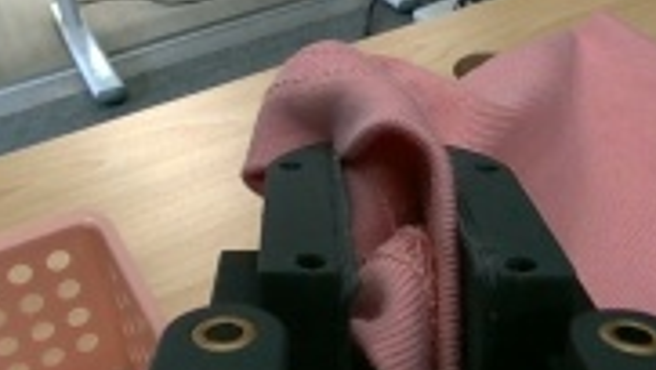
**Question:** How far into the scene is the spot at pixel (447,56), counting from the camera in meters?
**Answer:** 0.552 meters

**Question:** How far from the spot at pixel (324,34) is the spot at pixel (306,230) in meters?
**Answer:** 1.853 meters

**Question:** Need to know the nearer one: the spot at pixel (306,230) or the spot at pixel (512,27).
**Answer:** the spot at pixel (306,230)

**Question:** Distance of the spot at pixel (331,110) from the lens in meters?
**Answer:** 0.121 meters

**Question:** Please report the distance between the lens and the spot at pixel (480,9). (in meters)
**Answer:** 0.608 meters

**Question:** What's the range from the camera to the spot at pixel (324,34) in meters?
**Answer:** 1.900 meters

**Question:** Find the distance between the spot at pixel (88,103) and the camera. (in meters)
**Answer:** 1.729 meters

